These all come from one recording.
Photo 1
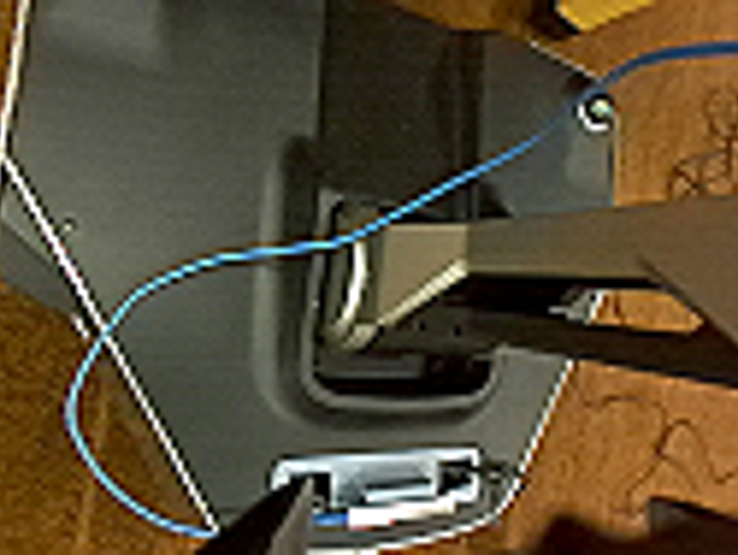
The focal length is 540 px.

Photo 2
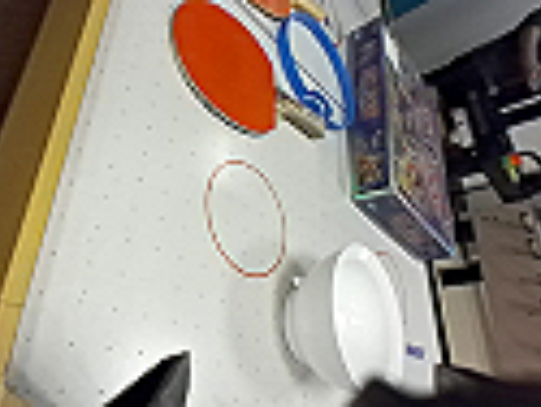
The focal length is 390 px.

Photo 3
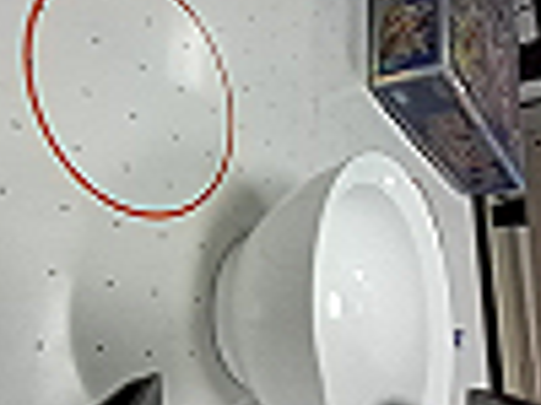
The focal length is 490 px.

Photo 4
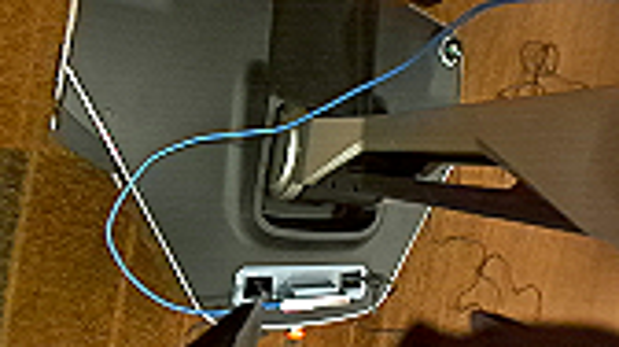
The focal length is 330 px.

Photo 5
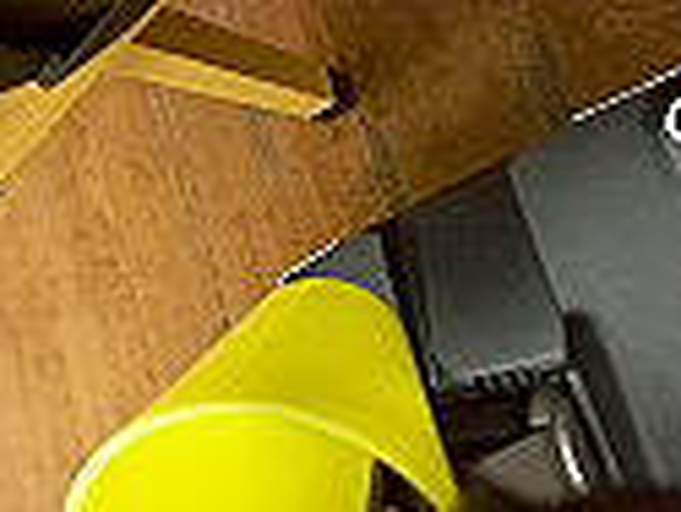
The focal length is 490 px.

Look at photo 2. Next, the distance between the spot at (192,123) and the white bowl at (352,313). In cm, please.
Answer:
27.2 centimetres
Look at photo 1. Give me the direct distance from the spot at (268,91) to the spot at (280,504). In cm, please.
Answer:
41.3 centimetres
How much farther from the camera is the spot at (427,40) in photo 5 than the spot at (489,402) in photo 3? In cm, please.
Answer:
78.2 centimetres
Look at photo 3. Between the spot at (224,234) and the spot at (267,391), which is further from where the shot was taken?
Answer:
The spot at (224,234)
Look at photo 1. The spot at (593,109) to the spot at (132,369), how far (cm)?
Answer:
57.8 centimetres
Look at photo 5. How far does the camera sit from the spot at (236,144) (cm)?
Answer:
124.0 centimetres
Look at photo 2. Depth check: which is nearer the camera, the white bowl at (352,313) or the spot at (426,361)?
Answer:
The white bowl at (352,313)
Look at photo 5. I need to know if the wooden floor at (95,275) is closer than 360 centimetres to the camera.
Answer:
Yes
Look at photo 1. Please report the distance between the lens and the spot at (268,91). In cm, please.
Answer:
46.2 centimetres
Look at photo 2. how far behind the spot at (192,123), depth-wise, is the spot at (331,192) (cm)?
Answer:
19.0 centimetres
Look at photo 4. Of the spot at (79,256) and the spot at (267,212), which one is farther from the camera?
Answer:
The spot at (79,256)
